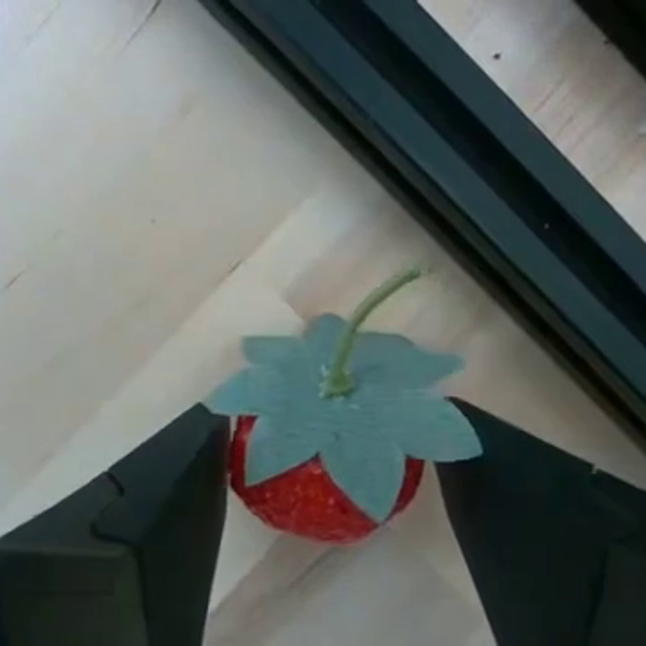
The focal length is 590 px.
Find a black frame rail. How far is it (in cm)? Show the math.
Location: (363, 56)
Opposite edges: (502, 298), (602, 199)
Span in the image = sqrt((602 - 502)**2 + (298 - 199)**2) = 141 px
True span ~ 2.5 cm
Distance = focal length * true span / span in the image = 590 * 2.5 / 141 = 10.5 cm
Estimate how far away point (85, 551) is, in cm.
5.4
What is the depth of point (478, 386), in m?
0.123
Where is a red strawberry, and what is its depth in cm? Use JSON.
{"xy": [300, 503], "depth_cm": 8.8}
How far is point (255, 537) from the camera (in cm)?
12.0
